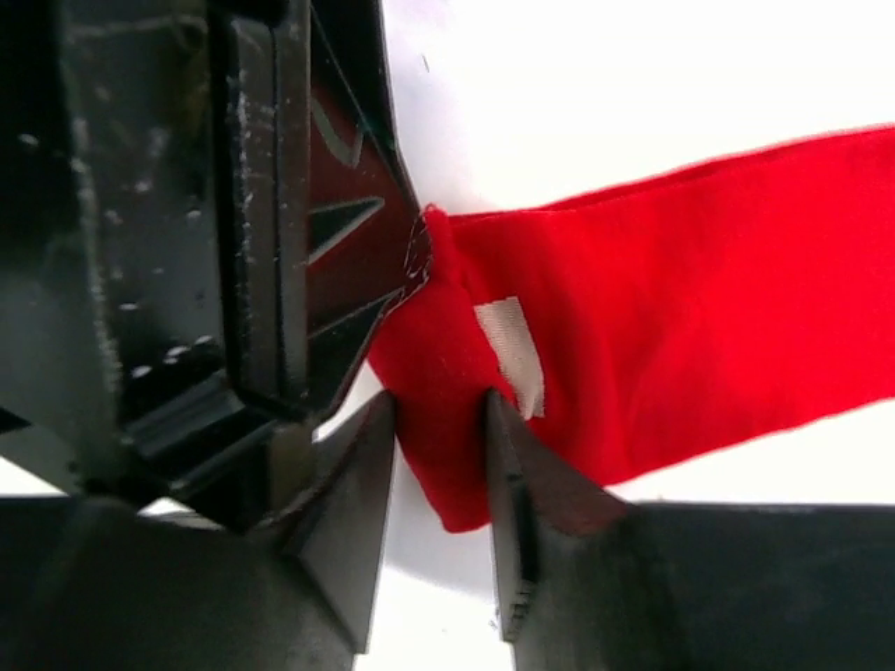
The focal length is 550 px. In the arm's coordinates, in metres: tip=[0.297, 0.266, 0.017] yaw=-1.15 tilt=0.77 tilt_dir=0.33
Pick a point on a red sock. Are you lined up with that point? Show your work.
Red sock: at (688, 313)
Where the gripper would land if lowered vertically: (439, 400)
Offset right in the picture ≈ 0.070 m
Offset up in the picture ≈ 0.024 m
Picture right, in the arm's axes = (cos(yaw), sin(yaw)) = (cos(-1.15), sin(-1.15)) = (0.408, -0.913)
Picture up, in the arm's axes = (-sin(yaw), cos(yaw)) = (0.913, 0.408)
Move = offset right × picture right + offset up × picture up = 0.070 × (0.408, -0.913) + 0.024 × (0.913, 0.408) = (0.050, -0.054) m
New position = tip + move = (0.297, 0.266) + (0.050, -0.054) = (0.347, 0.212) m
Length of the move = √(0.050² + (-0.054)²) = 0.074 m
Lined up (within 0.02 m)? 0.074 ≥ 0.02, so no
